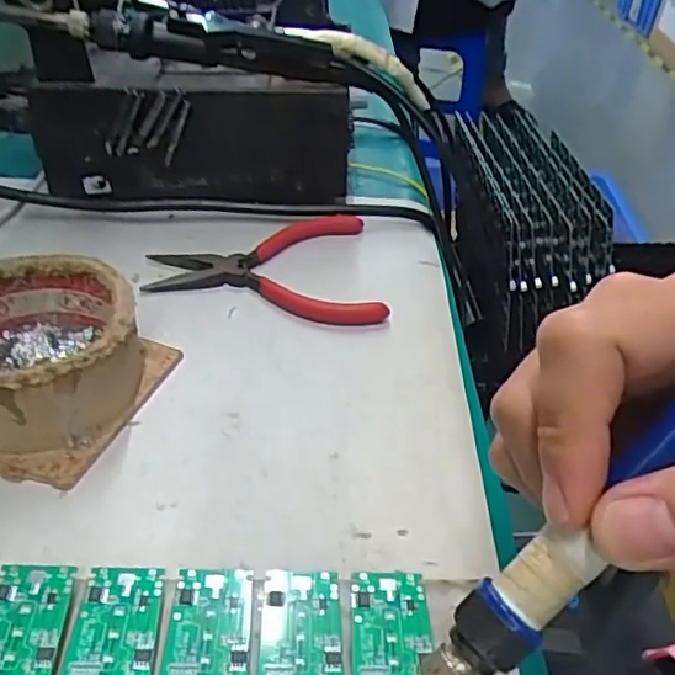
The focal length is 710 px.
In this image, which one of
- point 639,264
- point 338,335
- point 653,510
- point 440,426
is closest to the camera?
point 653,510

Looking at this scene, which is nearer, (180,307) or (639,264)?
(180,307)

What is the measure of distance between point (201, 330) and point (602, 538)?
229 millimetres

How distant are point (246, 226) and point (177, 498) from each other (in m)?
0.195

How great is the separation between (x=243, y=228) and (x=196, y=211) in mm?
29

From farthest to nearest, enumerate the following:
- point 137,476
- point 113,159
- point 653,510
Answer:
1. point 113,159
2. point 137,476
3. point 653,510

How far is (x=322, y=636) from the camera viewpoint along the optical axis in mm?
226

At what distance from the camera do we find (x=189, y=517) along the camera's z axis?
0.268m

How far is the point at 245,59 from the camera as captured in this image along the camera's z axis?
37.6 centimetres

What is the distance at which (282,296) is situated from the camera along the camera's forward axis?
1.197 feet

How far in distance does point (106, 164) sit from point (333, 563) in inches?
10.64

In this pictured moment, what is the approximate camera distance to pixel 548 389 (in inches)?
6.75

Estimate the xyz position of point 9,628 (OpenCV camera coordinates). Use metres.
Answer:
(-0.102, 0.091, 0.221)

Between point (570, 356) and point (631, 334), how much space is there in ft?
0.048

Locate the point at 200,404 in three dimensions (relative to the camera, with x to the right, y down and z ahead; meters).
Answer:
(-0.060, 0.029, 0.311)

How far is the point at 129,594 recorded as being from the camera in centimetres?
23.3

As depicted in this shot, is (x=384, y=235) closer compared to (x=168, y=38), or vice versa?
(x=168, y=38)

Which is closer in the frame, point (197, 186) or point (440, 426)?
point (440, 426)

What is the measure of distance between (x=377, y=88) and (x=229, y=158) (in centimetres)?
9.3

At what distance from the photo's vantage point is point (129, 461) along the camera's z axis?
0.936ft

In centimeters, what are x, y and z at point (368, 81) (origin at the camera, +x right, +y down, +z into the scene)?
(1.7, -14.1, 39.2)

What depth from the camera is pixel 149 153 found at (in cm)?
40.4

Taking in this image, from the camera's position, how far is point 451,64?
239.4 cm
